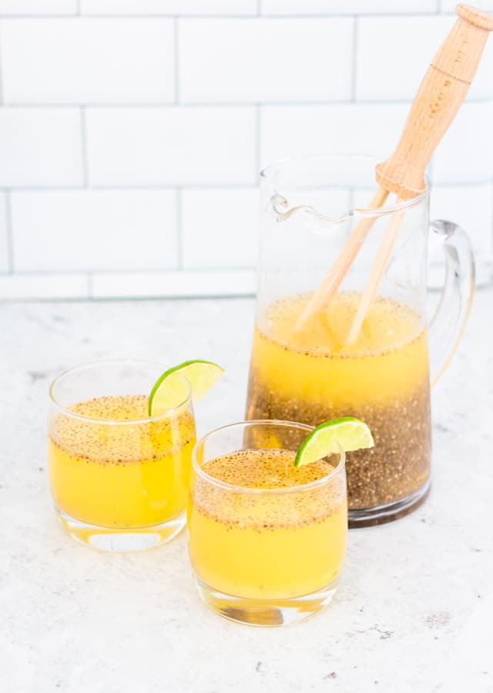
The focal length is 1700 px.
Input: Which sits in front relative to the camera, the surface at 416,45 or the clear glass tumbler @ 265,523?
Output: Of the surface at 416,45 and the clear glass tumbler @ 265,523, nearest the camera position is the clear glass tumbler @ 265,523.
Input: Tell me how far into the scene the glass pitcher sits, measured from the camera. Round it.
Output: Looking through the camera, the glass pitcher is about 107 cm away.
Input: Guess how far the lime wedge @ 334,438 is from the lens. Round it.
Output: The photo places the lime wedge @ 334,438 at a depth of 102 cm.
Input: Calculate the distance from the lime wedge @ 334,438 to the clear glass tumbler @ 265,523. Round it.
Output: The 3D distance between the lime wedge @ 334,438 and the clear glass tumbler @ 265,523 comes to 8 cm.
Input: between the surface at 35,264 and the surface at 367,254 which is further from camera
Output: Out of the surface at 35,264 and the surface at 367,254, the one further from the camera is the surface at 35,264.
Input: Does the surface at 4,180 fall at a range of less than 300 cm from the camera?
Output: yes
